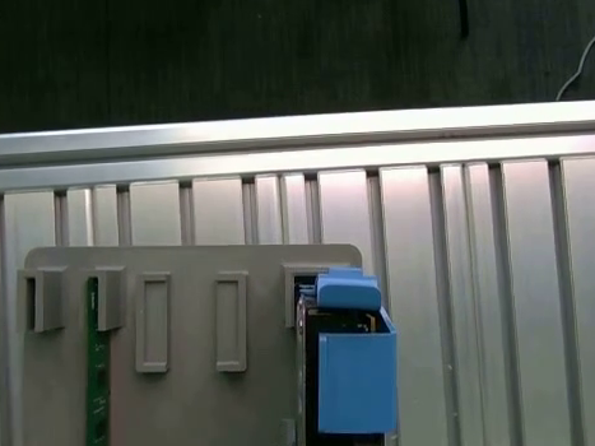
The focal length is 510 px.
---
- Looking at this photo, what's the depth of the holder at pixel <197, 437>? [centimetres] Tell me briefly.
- 29.8 centimeters.
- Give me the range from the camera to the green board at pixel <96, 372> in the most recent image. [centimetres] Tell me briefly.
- It's about 28.9 centimeters away.
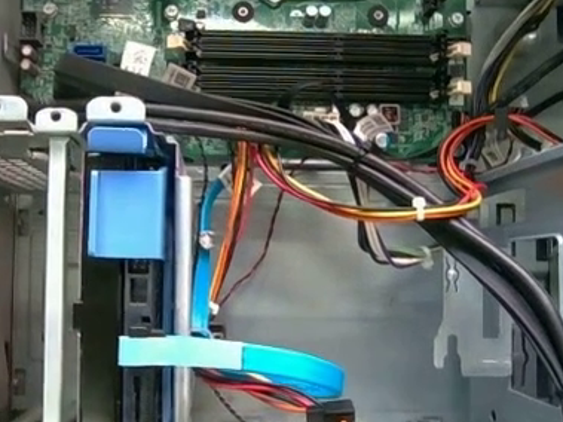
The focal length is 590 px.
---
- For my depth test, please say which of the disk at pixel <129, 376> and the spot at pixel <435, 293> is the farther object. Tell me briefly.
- the spot at pixel <435, 293>
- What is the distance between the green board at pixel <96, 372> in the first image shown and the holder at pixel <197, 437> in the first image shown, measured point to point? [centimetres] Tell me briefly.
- Around 7.1 centimeters.
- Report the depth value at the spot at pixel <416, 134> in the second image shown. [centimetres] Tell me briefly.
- Around 33.2 centimeters.
